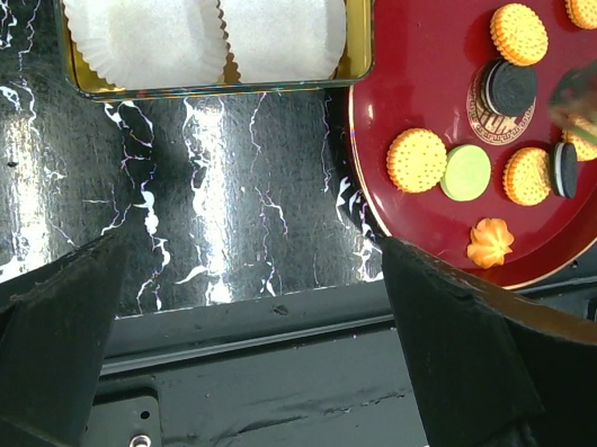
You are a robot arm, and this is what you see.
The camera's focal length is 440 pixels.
how far ahead of the gripper tips is the red plate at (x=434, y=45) along its axis
Answer in centimeters.
=> Roughly 21.2 centimeters
Could you work out how far sideways the hand has to go to line up with the paper cup at (x=141, y=3) (centimeters)?
=> Left by 7.0 centimeters
How far should the hand move laterally to line up with the red plate (centimeters)?
=> Right by 13.0 centimeters
How far ahead of your fingertips is the paper cup at (x=141, y=3), counting only the way the gripper faces (centimeters)?
=> Roughly 16.7 centimeters
